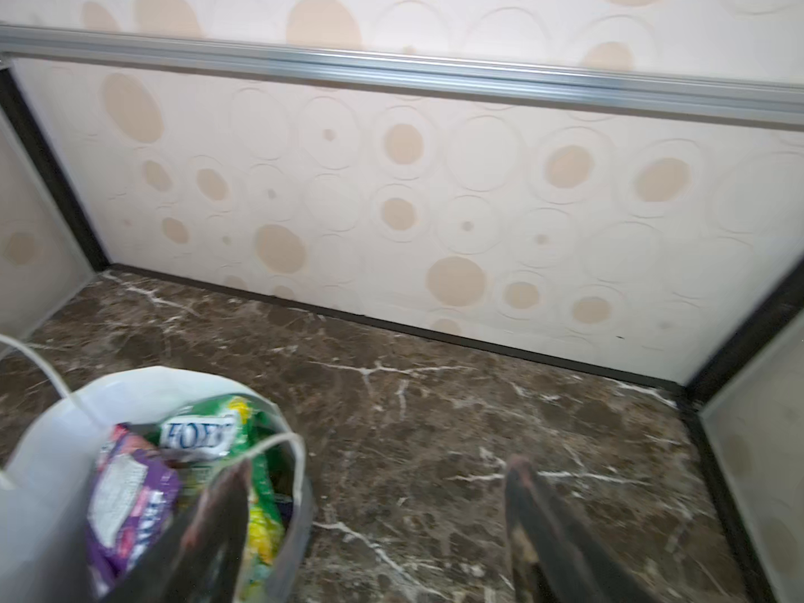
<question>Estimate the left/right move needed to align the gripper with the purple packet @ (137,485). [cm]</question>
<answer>17.4 cm to the left</answer>
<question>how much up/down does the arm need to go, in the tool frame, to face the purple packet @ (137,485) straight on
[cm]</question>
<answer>17.5 cm down</answer>
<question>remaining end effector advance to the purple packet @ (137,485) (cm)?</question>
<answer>12.1 cm</answer>
